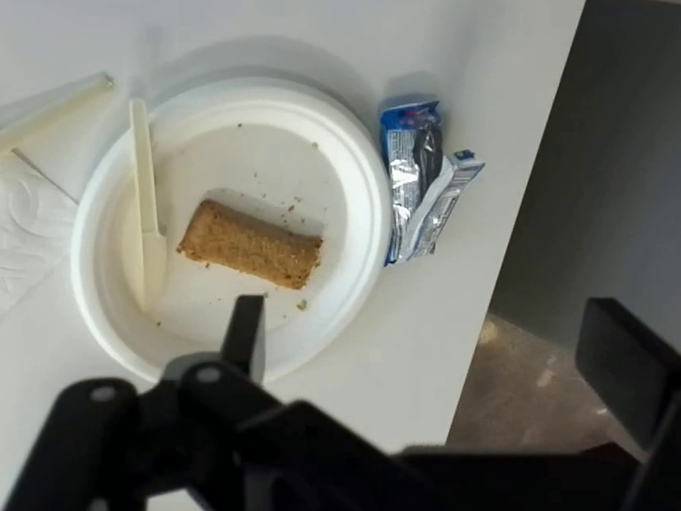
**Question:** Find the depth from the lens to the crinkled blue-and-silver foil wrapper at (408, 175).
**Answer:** The depth is 41.5cm.

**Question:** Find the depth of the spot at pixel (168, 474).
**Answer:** The depth is 11.3cm.

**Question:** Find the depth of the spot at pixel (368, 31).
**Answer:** The depth is 37.9cm.

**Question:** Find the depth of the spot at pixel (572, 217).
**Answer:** The depth is 70.1cm.

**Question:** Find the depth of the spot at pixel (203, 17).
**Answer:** The depth is 32.6cm.

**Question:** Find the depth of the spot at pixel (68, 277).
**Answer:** The depth is 35.1cm.

